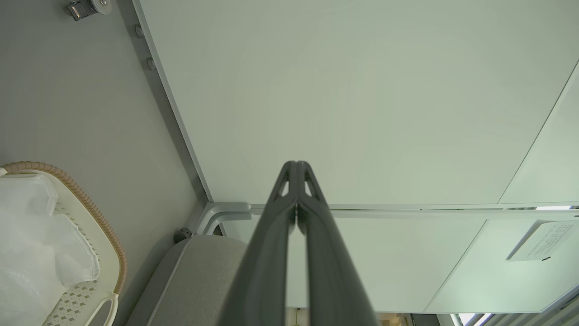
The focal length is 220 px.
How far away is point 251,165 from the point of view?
31.51 inches

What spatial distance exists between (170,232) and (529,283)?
1813mm

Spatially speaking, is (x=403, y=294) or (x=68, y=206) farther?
(x=403, y=294)

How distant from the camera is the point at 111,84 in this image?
1.770 feet

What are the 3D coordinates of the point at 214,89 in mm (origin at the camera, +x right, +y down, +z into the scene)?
(-220, -192, 642)

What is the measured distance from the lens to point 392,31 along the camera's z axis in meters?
0.515

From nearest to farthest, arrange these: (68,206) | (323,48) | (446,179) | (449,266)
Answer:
(68,206)
(323,48)
(446,179)
(449,266)

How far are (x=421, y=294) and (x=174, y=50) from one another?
5.397ft

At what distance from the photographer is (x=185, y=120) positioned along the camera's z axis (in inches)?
27.94

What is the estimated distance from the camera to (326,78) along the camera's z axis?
60.0 cm

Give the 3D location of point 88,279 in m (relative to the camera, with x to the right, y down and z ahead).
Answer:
(-0.373, 0.229, 0.387)

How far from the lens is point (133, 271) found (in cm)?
60.5

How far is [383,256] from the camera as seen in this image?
1044 millimetres

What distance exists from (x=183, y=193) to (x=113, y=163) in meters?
0.336

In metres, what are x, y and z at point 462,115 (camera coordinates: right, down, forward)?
(0.483, -0.113, 0.613)

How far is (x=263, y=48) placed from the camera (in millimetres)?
570

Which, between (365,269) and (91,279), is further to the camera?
(365,269)

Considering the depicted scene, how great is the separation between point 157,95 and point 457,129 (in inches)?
36.48

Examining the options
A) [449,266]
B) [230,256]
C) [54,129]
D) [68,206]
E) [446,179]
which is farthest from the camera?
[449,266]

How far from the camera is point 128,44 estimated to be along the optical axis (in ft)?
1.927

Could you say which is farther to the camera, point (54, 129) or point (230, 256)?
point (230, 256)

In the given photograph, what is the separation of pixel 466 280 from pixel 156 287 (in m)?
1.411
